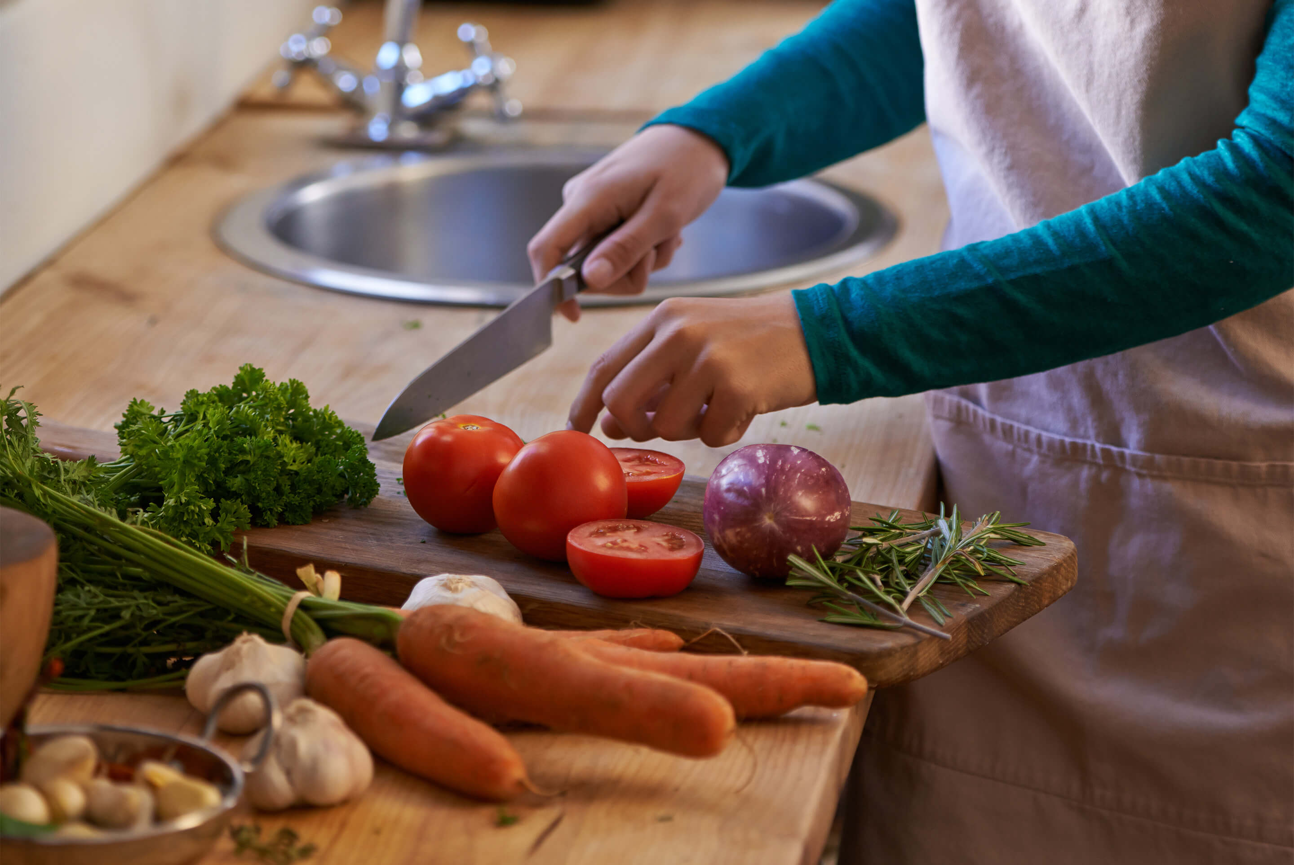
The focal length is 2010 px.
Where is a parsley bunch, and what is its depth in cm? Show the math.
Pixel: (236, 460)
Edges: (104, 470), (368, 452)
Size in the image = sqrt((368 - 104)**2 + (470 - 452)**2) = 265 px
Real size ~ 14.4 cm
Depth = focal length * real size / size in the image = 2010 * 14.4 / 265 = 109.2 cm
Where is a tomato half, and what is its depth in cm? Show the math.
Pixel: (633, 557)
Edges: (567, 553), (700, 562)
Size in the image = sqrt((700 - 567)**2 + (562 - 553)**2) = 133 px
Real size ~ 6.8 cm
Depth = focal length * real size / size in the image = 2010 * 6.8 / 133 = 102.8 cm
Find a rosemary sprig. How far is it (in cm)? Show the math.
Pixel: (909, 567)
Edges: (787, 583), (1043, 542)
Size in the image = sqrt((1043 - 787)**2 + (583 - 542)**2) = 259 px
Real size ~ 13.6 cm
Depth = focal length * real size / size in the image = 2010 * 13.6 / 259 = 105.5 cm
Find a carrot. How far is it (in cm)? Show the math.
Pixel: (556, 684)
Edges: (399, 637), (730, 733)
Size in the image = sqrt((730 - 399)**2 + (733 - 637)**2) = 345 px
Real size ~ 16.1 cm
Depth = focal length * real size / size in the image = 2010 * 16.1 / 345 = 93.8 cm
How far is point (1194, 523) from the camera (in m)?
1.250
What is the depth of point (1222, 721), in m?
1.249
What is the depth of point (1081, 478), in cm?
128.4
